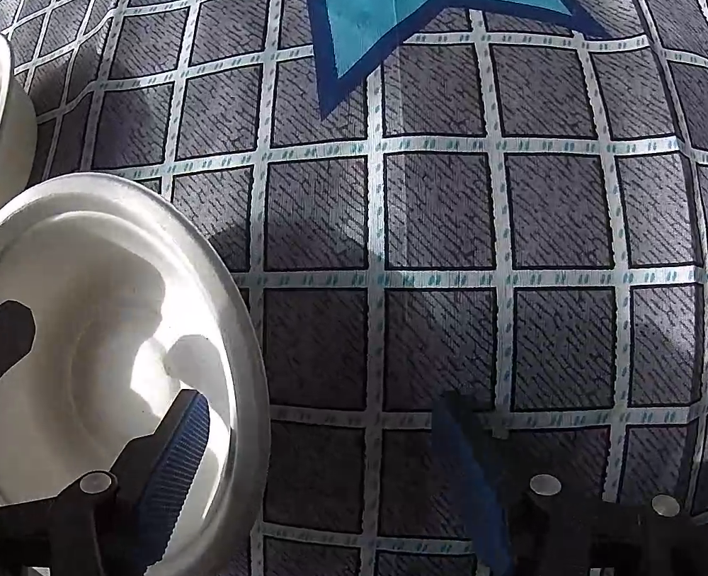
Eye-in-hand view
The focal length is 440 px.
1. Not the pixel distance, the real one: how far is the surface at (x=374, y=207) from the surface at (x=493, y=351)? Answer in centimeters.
5.1 cm
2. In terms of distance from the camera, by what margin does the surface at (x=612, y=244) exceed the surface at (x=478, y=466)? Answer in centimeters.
2.2 cm
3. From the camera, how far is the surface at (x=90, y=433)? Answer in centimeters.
12.5 cm
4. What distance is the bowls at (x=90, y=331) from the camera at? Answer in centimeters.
12.7 cm
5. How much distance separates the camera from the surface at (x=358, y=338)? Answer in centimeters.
11.9 cm
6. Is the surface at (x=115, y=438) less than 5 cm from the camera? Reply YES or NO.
NO
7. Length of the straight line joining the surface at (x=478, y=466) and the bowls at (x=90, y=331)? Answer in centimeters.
12.5 cm
